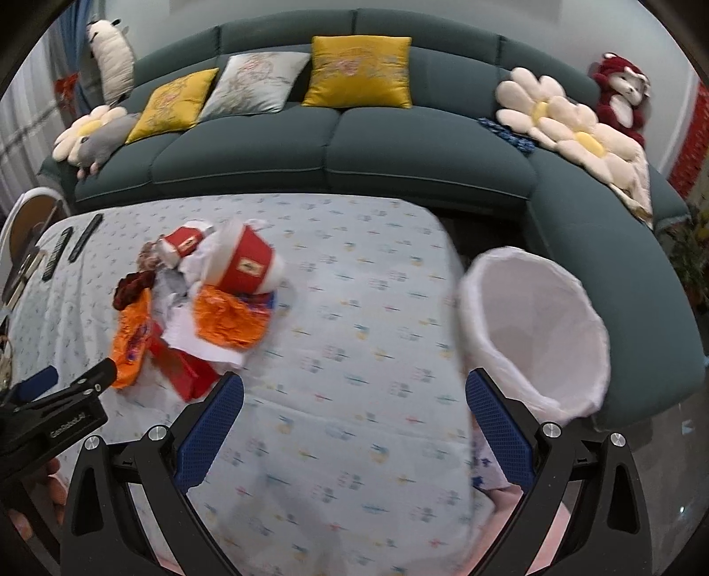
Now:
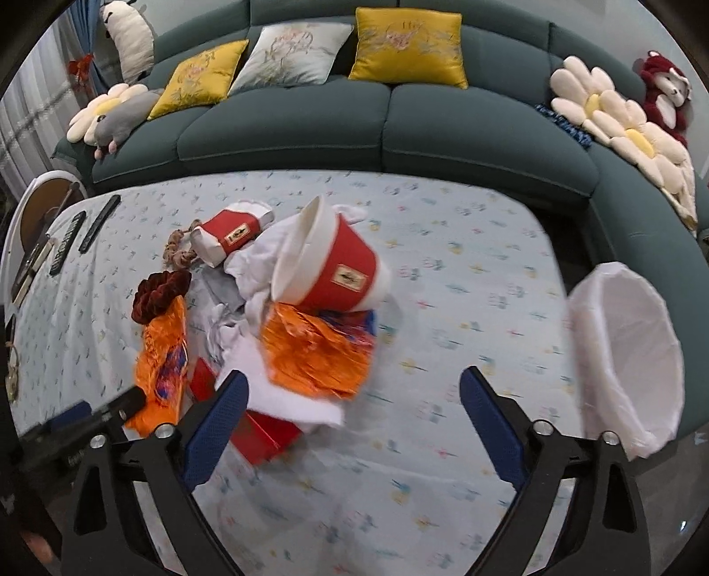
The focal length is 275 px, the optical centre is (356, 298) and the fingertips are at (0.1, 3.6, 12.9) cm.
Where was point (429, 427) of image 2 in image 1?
[309, 376]
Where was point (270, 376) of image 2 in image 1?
[196, 331]
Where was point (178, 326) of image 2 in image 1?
[145, 309]
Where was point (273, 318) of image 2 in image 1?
[200, 294]
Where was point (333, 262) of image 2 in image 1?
[238, 256]
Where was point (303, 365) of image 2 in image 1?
[218, 325]
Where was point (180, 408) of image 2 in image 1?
[141, 364]
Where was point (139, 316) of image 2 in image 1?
[118, 303]
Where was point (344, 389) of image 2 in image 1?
[243, 340]
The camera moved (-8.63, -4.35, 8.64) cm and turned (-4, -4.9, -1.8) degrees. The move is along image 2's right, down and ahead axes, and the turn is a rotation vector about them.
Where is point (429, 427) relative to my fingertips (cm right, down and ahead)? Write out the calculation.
Same point in image 1: (309, 376)
Lens distortion: too large to triangulate
Depth ≈ 19.8 cm
Right of the camera ≈ 5.9 cm
Down from the camera ≈ 10.4 cm
Offset = (right, down, depth) − fingertips = (5.9, 10.4, 19.8) − (0.1, 3.6, 12.9) = (5.8, 6.8, 6.9) cm
Between the fingers? no
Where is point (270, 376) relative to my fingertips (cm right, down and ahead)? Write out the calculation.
Same point in image 1: (196, 331)
Lens distortion: large, but it mostly cancels out here
Without the rotation = (196, 331) rotated by (4, 4.9, 1.8) degrees = (226, 306)
Disparity in y = 306 − 376 = -70 px
Pixels from centre = 306 − 298 = 8 px
Depth = (focal length × move down − pixels from centre × move ahead) / disparity = (275 × (-4.35) − 8 × 8.64) / (-70) = (-1196.25 − 69.12) / (-70) = -1265.37 / (-70) = 18.1 cm
Right of the camera ≈ -6.0 cm
Down from the camera ≈ 5.5 cm
Offset = (right, down, depth) − fingertips = (-6.0, 5.5, 18.1) − (0.1, 3.6, 12.9) = (-6.1, 1.9, 5.2) cm
Between the fingers? no
